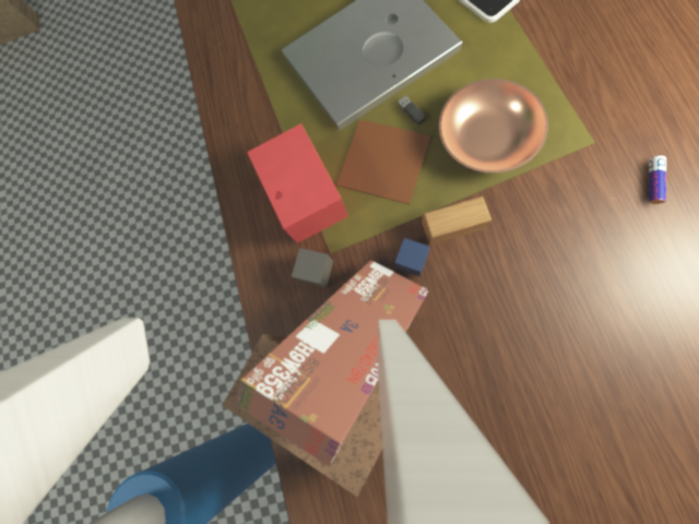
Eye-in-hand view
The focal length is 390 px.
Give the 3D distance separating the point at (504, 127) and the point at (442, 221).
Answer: about 14.9cm
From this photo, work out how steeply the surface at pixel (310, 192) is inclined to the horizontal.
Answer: about 0 deg
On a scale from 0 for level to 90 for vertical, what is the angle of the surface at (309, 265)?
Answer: about 0 deg
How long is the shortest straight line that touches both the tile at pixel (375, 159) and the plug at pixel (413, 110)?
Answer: about 0.9cm
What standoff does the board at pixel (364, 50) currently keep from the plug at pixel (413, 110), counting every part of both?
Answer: about 1.5cm
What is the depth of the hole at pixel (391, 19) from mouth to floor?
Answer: about 1.0cm
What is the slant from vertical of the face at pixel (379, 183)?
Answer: about 90 deg
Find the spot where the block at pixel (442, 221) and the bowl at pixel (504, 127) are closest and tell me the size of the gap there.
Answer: about 2.9cm
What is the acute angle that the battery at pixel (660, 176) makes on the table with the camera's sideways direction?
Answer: about 81 deg
